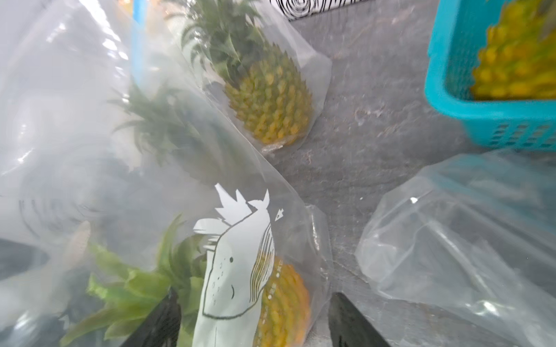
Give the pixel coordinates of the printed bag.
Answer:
(234, 253)

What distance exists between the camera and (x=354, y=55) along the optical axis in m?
0.405

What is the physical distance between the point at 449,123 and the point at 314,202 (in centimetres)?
18.1

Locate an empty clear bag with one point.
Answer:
(467, 239)

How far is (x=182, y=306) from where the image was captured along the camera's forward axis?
0.478 ft

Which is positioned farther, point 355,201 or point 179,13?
point 355,201

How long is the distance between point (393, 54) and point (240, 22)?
0.826ft

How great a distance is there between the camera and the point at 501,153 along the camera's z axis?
25.6cm

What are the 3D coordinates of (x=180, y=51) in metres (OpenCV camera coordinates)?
(-0.105, -0.122, 0.236)

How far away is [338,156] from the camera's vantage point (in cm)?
34.4

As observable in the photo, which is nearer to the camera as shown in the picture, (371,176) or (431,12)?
(371,176)

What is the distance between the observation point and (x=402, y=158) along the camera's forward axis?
30.3 cm

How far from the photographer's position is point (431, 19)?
1.194ft

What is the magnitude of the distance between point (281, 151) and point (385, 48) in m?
0.221

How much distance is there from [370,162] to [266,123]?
0.149 metres

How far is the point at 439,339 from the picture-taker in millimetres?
223

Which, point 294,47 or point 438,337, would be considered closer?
point 438,337

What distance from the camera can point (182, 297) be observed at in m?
0.149

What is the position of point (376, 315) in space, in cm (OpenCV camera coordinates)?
(10.0, 13.7, 25.1)
